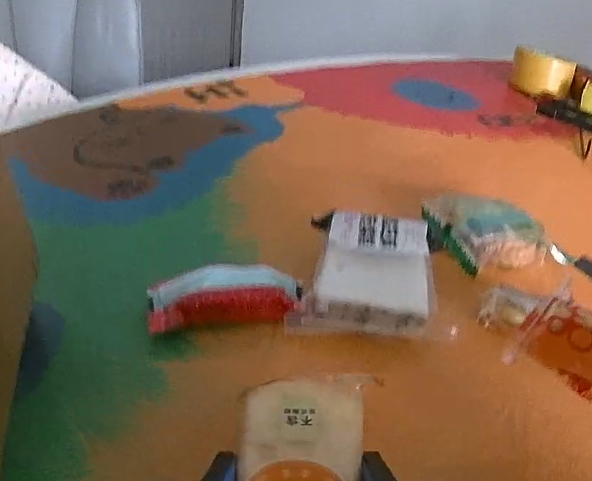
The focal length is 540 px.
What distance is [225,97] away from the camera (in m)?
0.472

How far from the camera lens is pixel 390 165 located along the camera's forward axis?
1.243ft

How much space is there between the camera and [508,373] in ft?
0.728

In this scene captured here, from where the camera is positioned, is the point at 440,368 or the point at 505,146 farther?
the point at 505,146

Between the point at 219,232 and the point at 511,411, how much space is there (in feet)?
0.575

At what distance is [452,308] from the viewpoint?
256 millimetres

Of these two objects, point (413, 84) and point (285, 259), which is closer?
point (285, 259)

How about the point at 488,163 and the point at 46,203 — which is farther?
the point at 488,163

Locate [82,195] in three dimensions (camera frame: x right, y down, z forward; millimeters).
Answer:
(-133, -32, 321)

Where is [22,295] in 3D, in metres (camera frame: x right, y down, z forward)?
(-0.104, 0.018, 0.187)

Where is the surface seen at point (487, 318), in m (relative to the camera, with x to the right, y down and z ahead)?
(0.090, 0.035, 0.240)

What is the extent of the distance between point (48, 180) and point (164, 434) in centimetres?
22.3

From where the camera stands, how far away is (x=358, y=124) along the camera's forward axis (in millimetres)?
438

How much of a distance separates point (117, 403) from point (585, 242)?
29.9 cm

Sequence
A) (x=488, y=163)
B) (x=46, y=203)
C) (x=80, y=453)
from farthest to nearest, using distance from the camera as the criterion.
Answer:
(x=488, y=163) > (x=46, y=203) > (x=80, y=453)

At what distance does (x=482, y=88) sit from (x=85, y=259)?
482 millimetres

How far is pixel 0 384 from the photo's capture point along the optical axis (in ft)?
0.500

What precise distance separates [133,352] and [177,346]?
0.019m

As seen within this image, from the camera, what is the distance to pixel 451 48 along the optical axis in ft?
3.883

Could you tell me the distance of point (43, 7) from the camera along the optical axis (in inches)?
34.15

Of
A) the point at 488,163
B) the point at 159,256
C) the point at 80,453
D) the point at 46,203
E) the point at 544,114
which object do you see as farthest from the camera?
the point at 544,114

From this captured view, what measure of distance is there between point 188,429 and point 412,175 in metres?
0.248

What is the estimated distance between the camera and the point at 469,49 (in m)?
1.137
